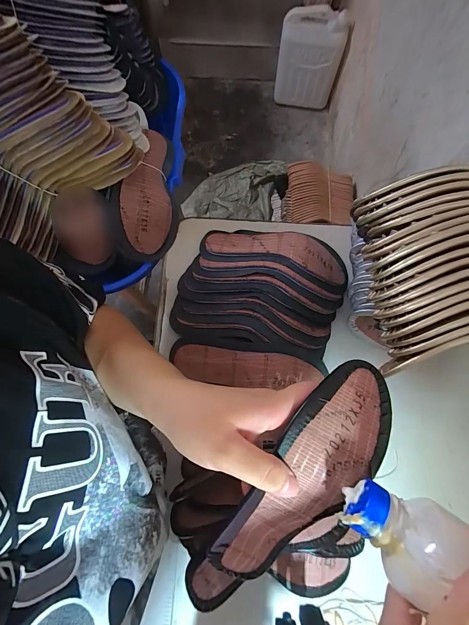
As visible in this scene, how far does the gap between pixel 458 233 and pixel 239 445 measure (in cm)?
26.2

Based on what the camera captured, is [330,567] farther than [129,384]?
Yes

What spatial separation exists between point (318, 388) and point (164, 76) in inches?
25.58

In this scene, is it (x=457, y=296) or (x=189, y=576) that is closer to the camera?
(x=457, y=296)

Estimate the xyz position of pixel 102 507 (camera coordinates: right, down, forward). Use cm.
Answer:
(-10.5, 15.4, 22.7)

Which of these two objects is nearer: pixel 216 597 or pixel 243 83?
pixel 216 597

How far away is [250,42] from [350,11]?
447mm

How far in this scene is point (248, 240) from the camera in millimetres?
450

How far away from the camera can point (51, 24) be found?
353mm

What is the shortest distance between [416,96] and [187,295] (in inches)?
28.43

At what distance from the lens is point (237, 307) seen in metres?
0.410

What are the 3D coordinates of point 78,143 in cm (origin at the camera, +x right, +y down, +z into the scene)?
(-19.1, -20.7, 35.1)

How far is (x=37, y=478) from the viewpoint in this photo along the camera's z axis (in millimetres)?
182

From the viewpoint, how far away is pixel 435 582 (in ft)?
0.499

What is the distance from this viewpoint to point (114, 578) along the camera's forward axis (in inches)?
8.26

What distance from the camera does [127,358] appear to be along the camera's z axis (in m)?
0.280

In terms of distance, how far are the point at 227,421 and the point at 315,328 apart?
0.247 m

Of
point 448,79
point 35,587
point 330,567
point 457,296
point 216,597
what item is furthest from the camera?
point 448,79

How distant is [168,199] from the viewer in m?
0.452

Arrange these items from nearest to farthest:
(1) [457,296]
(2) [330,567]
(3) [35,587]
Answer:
1. (3) [35,587]
2. (1) [457,296]
3. (2) [330,567]

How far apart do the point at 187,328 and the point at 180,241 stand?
0.152 metres

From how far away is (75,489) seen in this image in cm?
20.0

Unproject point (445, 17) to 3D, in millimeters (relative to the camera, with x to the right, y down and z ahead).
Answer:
(390, -548, 531)
